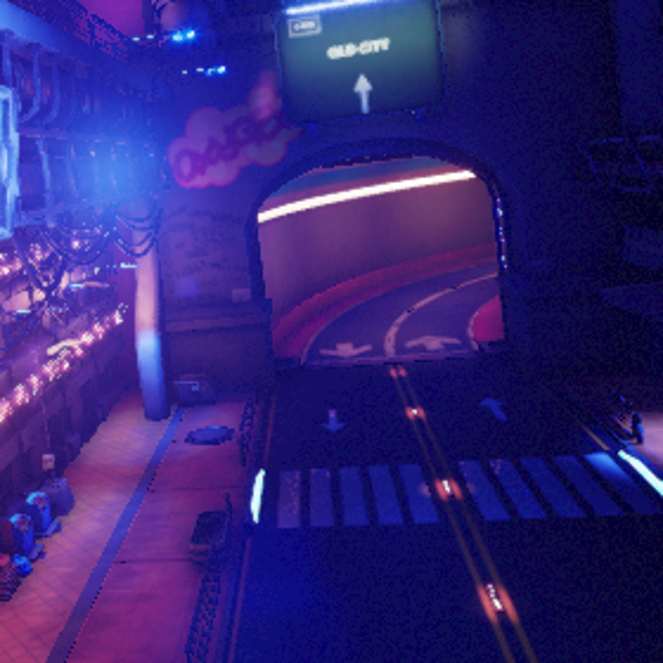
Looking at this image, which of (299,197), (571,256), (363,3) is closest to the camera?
(363,3)

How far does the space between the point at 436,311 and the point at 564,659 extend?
1464 inches

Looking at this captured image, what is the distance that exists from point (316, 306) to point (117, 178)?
31.9m

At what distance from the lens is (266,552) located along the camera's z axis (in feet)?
79.3

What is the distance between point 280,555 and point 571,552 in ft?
26.0

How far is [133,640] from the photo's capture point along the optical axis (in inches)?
777

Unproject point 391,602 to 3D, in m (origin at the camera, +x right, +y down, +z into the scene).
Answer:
(1.27, 6.75, 21.56)

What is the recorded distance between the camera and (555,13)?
36.3 m

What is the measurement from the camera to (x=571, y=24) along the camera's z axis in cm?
3645

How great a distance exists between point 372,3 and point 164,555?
26034 millimetres

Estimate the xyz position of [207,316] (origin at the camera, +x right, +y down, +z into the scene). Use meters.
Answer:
(-6.43, -0.86, 38.56)

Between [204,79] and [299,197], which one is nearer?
[204,79]

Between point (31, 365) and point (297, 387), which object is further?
point (297, 387)

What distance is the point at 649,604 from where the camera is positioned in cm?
2135

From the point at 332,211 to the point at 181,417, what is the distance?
30.1 meters

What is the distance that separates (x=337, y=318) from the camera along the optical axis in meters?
56.0

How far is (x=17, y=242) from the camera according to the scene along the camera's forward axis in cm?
1921

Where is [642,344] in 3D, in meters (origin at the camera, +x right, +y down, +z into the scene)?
(13.51, 0.17, 38.65)

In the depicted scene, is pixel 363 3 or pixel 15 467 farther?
pixel 363 3

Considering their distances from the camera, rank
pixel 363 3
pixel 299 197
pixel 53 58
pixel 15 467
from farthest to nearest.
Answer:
pixel 299 197 → pixel 363 3 → pixel 15 467 → pixel 53 58

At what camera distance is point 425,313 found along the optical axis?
55.1 m

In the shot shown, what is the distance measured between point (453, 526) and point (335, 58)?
2168 centimetres

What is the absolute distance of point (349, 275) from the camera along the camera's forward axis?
64.4 m
